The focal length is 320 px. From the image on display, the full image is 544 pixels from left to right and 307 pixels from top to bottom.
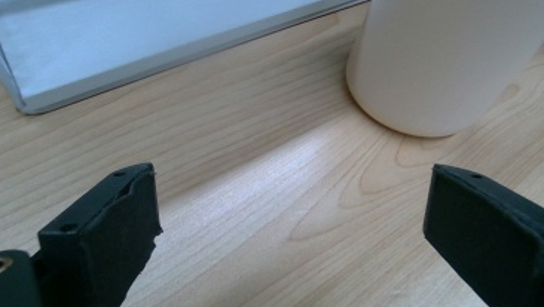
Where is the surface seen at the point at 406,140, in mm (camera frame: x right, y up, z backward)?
(78, 8, -191)

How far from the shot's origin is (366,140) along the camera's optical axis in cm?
18.8

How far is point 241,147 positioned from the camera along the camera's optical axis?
17.4 centimetres

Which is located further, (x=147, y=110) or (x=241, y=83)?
(x=241, y=83)

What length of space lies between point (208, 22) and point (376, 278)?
7.13 inches

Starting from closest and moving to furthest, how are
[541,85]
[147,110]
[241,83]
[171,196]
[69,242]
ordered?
[69,242] → [171,196] → [147,110] → [241,83] → [541,85]

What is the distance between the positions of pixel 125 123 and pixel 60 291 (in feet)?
0.42

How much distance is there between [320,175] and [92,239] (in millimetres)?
124

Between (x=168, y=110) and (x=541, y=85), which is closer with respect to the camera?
(x=168, y=110)

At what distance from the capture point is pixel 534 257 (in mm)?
60

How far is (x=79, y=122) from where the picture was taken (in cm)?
17.2

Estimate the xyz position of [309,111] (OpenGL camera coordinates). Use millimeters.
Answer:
(23, 25, -196)

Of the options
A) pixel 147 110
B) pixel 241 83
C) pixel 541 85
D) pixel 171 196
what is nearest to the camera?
pixel 171 196

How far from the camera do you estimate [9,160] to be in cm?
15.3

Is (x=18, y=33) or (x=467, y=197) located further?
(x=18, y=33)

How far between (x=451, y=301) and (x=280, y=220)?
0.08 metres

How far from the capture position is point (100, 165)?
0.517 feet

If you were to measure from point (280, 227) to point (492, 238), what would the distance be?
0.09 metres

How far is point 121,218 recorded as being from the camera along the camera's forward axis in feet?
0.23

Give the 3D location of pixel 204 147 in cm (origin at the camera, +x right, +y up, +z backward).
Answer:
(-3.6, 0.3, -17.2)

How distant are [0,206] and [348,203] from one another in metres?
0.16

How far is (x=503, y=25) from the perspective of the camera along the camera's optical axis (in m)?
0.13

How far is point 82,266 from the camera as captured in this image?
2.34 inches
